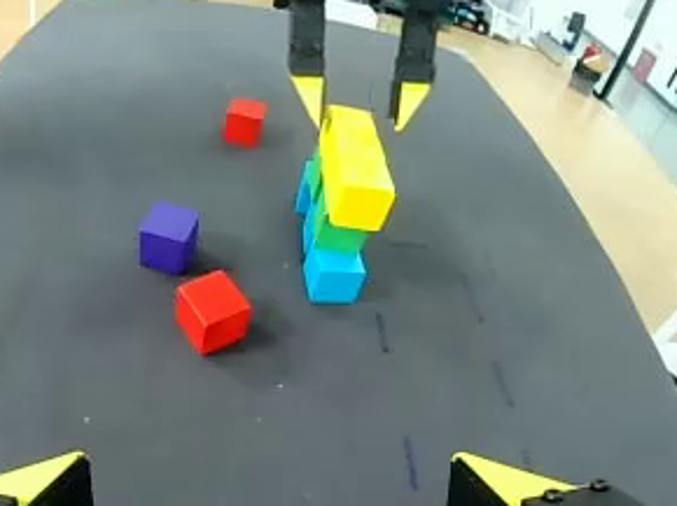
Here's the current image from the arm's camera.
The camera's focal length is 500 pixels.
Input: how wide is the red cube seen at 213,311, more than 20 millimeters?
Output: Yes.
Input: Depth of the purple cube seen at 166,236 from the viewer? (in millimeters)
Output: Looks like 288 millimeters.
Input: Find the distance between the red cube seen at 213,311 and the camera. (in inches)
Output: The depth is 10.3 inches.
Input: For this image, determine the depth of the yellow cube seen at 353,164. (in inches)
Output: I'd estimate 10.8 inches.
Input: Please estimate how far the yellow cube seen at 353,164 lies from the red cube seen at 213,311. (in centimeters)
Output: I'd say 11.4 centimeters.
